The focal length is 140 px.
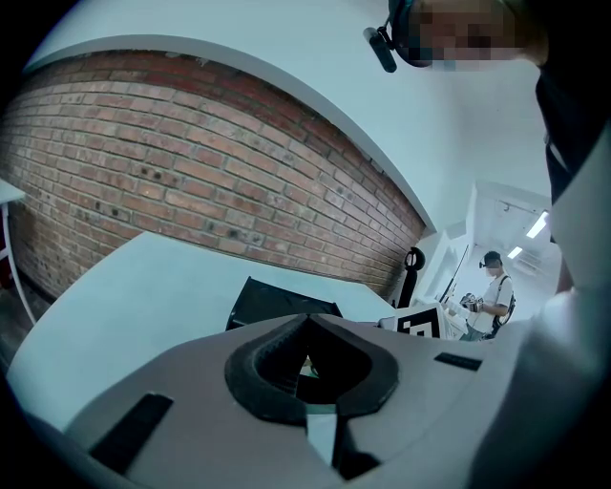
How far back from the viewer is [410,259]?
0.992 m

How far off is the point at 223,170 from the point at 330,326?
556 millimetres

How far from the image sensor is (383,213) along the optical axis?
2.755ft

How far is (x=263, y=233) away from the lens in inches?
22.70

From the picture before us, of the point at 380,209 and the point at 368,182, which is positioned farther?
the point at 380,209

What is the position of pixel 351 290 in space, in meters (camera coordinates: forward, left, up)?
(0.725, -0.242, -0.252)

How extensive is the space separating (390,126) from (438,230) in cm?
110.7

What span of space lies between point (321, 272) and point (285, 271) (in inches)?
9.60

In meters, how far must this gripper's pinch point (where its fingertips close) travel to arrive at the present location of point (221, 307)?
0.292

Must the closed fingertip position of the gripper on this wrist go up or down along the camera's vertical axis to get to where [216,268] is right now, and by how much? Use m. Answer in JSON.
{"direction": "down", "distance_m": 0.027}

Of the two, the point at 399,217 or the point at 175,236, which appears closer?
the point at 175,236

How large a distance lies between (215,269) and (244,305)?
23.8 centimetres

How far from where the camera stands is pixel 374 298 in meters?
0.750

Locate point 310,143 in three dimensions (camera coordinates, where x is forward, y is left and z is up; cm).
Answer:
(52.3, -1.9, 41.1)

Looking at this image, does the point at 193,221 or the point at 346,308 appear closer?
the point at 193,221

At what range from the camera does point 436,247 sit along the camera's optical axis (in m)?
1.049

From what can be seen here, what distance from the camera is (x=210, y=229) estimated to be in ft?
1.577

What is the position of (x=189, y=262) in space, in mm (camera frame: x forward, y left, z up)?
(368, 356, -57)

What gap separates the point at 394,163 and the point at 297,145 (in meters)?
0.460

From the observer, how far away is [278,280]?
20.50 inches

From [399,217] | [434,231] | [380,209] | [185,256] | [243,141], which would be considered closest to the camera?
[185,256]

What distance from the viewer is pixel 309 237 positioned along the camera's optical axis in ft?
2.215

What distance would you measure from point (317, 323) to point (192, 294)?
0.335 meters

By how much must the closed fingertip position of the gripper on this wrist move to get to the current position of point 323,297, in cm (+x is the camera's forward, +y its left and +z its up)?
(43.2, -5.9, -15.8)

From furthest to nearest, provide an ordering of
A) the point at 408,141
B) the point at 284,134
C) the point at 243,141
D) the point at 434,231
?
1. the point at 434,231
2. the point at 408,141
3. the point at 284,134
4. the point at 243,141

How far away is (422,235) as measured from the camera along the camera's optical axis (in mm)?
1179

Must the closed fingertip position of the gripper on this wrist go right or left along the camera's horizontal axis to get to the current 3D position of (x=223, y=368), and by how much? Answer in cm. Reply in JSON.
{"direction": "left", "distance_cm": 4.1}
